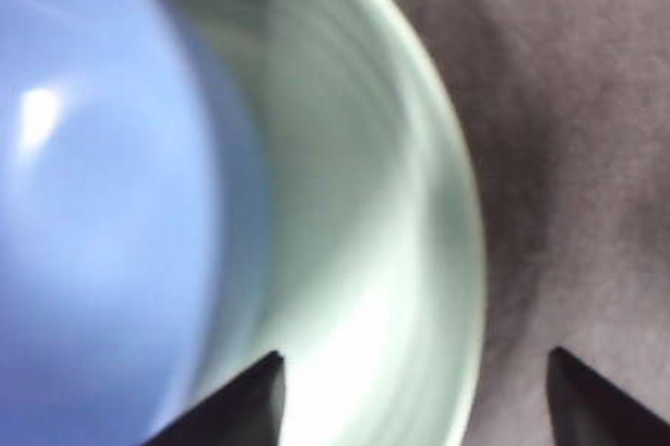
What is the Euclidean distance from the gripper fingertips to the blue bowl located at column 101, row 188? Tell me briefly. 12.1 cm.
